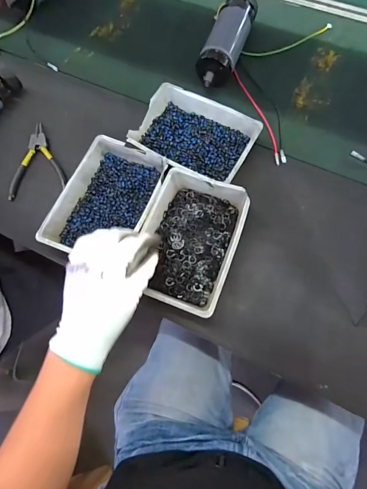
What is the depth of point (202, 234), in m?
0.46
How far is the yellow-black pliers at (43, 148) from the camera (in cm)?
58.4
